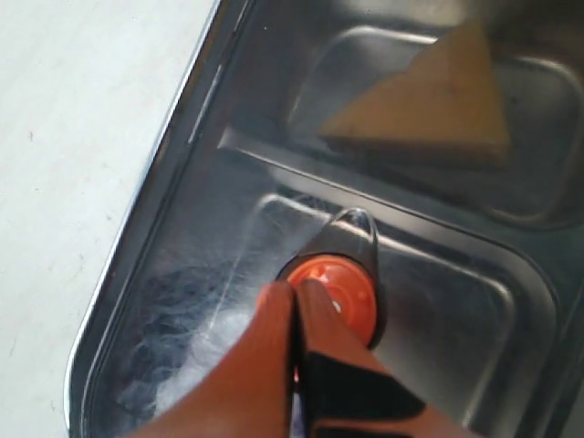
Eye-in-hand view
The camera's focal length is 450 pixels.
Input: the surface at (187, 400) or the surface at (578, 148) nearer to camera
Reply in plain English.
Output: Weighing the surface at (187, 400) against the surface at (578, 148) for camera distance, the nearer is the surface at (187, 400).
Input: Would you say the surface at (577, 236) lies more than 110 mm from where the camera is? Reply YES or NO.
Output: YES
Input: The surface at (577, 236) to the surface at (578, 148), how far? No need to be exact. Reply in plain English.
Output: distance from the surface at (577, 236) to the surface at (578, 148) is roughly 32 mm
Input: Given the surface at (392, 333) and the surface at (82, 167), return the one closer to the camera. Reply in plain English.
Output: Out of the surface at (392, 333) and the surface at (82, 167), closest to the camera is the surface at (392, 333).
